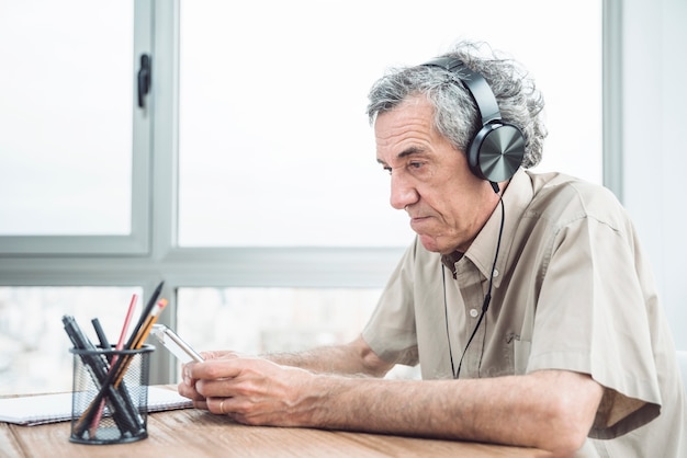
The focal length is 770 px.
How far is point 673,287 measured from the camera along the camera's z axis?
2.34m

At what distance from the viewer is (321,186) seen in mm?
2543

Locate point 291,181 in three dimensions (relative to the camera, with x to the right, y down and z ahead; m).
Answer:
(-0.17, -0.16, 2.55)

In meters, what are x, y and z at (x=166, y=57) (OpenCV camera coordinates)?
(-0.58, -0.57, 2.55)

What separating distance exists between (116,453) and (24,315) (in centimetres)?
178

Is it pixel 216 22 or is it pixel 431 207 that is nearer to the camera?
pixel 431 207

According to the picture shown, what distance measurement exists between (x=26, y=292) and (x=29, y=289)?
1cm

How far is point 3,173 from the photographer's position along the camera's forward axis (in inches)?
104

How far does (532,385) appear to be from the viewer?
3.60ft

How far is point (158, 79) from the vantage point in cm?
256

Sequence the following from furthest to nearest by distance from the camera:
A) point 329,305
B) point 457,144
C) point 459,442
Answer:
point 329,305
point 457,144
point 459,442

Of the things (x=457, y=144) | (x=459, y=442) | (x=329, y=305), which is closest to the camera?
(x=459, y=442)

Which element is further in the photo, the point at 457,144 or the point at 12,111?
the point at 12,111

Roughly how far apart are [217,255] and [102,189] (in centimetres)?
47

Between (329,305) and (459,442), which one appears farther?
(329,305)

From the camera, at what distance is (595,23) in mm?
2459

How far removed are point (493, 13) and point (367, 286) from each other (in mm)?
961

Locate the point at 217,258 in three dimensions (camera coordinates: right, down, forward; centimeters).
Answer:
(-41, 10, 253)

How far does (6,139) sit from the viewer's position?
2.65 m

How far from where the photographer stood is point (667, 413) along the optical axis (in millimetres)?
1367

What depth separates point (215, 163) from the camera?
2.57 meters

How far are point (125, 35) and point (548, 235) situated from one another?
1783 millimetres

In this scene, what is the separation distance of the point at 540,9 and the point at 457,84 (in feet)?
3.80
